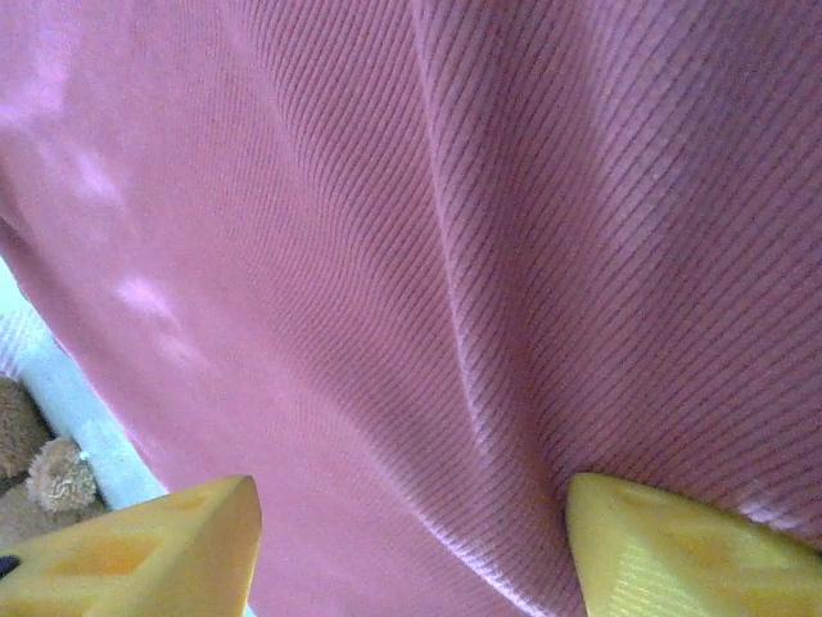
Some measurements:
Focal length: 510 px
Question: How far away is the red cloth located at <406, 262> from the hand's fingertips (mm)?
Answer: 44

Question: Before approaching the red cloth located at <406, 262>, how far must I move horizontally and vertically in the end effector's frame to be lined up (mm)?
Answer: 1 to the left / 38 up

